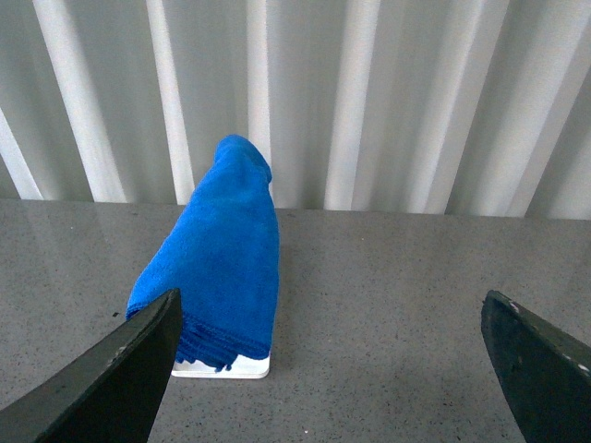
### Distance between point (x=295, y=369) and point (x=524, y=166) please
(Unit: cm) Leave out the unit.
55.8

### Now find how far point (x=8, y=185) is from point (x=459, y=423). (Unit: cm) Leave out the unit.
83.2

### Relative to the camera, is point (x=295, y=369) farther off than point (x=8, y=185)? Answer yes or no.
no

